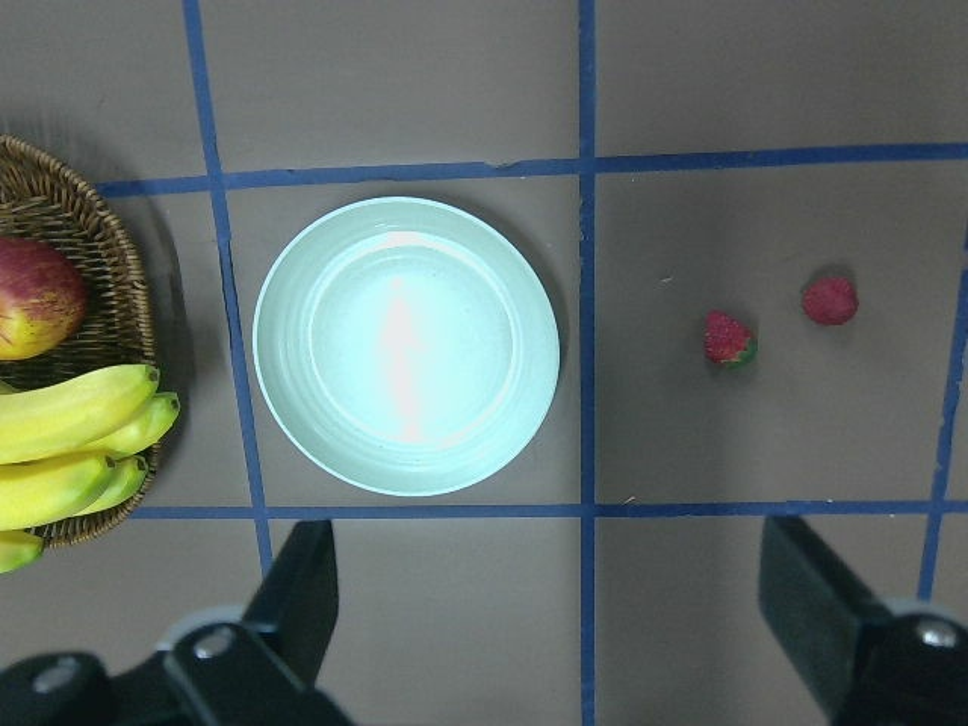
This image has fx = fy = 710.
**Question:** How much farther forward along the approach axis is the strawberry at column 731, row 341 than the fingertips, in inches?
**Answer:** 11 inches.

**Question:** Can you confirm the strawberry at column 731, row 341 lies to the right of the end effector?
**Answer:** Yep.

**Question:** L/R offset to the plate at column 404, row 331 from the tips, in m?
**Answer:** Left by 0.08 meters.

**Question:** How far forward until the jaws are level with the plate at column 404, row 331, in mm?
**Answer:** 311 millimeters.

